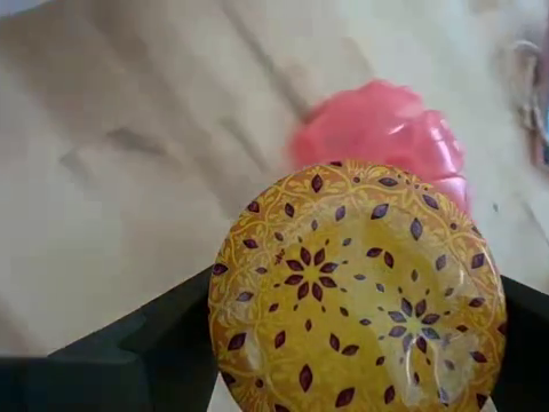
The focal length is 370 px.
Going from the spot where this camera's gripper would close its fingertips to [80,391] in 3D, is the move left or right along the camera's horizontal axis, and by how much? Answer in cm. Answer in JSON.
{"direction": "left", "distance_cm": 4.2}

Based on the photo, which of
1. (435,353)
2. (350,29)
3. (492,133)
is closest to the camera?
(435,353)

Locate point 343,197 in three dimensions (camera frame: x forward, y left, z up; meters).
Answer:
(0.074, -0.014, 0.002)

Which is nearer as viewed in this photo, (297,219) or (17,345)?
(297,219)

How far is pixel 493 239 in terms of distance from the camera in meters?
0.271

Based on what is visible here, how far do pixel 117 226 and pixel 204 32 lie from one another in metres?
0.104

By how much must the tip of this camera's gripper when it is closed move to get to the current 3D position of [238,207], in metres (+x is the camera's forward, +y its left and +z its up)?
(0.077, 0.037, 0.018)

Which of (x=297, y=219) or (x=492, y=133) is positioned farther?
(x=492, y=133)

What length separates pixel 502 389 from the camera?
7.7 cm

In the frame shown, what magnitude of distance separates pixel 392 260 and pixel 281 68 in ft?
0.535

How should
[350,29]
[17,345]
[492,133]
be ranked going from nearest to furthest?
[17,345]
[350,29]
[492,133]

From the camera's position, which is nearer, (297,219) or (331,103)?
(297,219)

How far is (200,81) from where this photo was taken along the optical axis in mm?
184

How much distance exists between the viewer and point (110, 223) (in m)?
0.159

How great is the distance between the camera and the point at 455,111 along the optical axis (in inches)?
10.67

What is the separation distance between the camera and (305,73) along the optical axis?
0.699 feet

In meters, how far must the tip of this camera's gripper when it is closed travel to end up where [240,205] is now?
0.087

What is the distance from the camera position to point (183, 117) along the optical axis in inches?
7.01

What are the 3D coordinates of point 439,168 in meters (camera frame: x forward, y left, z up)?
(0.217, -0.100, 0.023)

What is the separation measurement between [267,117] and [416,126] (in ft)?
0.287

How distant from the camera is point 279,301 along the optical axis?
6.9 cm

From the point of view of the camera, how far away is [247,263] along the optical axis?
0.241ft

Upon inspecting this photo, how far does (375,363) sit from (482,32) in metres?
0.336

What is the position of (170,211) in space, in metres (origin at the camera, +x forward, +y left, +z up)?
(0.170, 0.046, -0.002)

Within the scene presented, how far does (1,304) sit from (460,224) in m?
0.154

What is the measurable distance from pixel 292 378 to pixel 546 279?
32.8 cm

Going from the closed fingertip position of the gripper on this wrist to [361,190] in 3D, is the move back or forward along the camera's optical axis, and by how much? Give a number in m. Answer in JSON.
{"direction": "back", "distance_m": 0.034}
